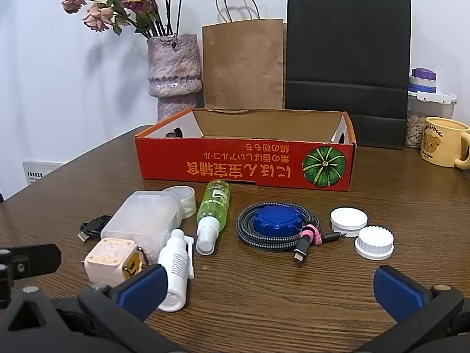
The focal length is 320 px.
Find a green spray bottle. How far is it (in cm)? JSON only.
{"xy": [213, 210], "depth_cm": 33.6}
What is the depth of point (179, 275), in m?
0.243
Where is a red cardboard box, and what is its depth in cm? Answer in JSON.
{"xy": [296, 149], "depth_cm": 41.9}
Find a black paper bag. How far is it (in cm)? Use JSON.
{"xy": [348, 56], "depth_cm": 58.0}
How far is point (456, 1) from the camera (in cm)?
55.2
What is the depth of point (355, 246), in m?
0.316
